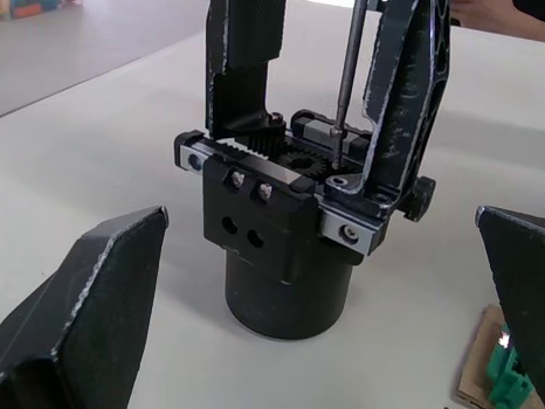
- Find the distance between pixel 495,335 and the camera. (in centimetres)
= 17.4
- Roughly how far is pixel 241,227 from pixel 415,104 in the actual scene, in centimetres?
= 6.0
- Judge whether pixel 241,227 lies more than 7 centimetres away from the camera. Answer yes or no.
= Yes.
